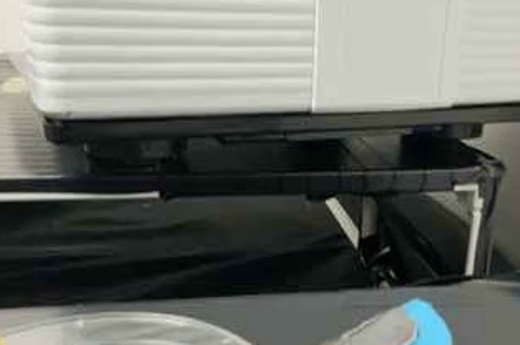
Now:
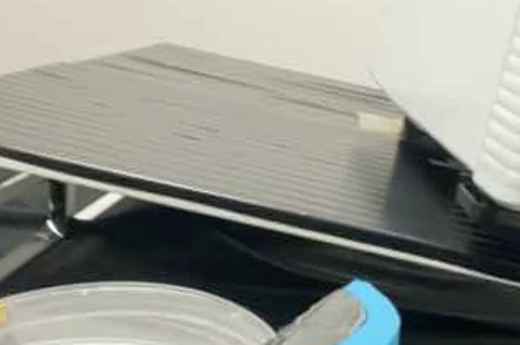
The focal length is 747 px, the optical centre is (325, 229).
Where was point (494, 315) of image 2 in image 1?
[206, 247]
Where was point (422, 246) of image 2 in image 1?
[21, 181]
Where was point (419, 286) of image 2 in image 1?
[130, 239]
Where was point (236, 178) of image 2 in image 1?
out of view
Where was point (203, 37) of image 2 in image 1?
out of view
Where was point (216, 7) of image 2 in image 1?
out of view
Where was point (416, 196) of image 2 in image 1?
[37, 140]
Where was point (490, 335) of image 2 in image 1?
[201, 265]
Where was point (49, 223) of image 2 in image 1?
out of view
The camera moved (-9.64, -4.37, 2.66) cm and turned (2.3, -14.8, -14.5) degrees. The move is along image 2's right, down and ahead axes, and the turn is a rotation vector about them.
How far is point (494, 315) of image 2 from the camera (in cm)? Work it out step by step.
Match in image 1: (206, 247)
Lens distortion: small
With the camera's turn undone = (206, 247) rotated by (-2.3, 14.8, 14.5) degrees = (394, 271)
Disparity in x = 394 - 494 = -100 px
Pixels from centre = 394 - 325 = 69 px
Depth = (focal length * move right - pixels from centre * move ahead) / disparity = (747 * (-9.64) - 69 * 2.66) / (-100) = (-7201.08 - 183.54) / (-100) = -7384.62 / (-100) = 73.8 cm
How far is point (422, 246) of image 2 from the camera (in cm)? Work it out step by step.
Match in image 1: (21, 181)
Lens distortion: small
With the camera's turn undone = (21, 181) rotated by (-2.3, 14.8, 14.5) degrees = (244, 167)
Disparity in x = 244 - 422 = -178 px
Pixels from centre = 244 - 325 = -81 px
Depth = (focal length * move right - pixels from centre * move ahead) / disparity = (747 * (-9.64) - (-81) * 2.66) / (-178) = (-7201.08 - (-215.46)) / (-178) = -6985.62 / (-178) = 39.2 cm
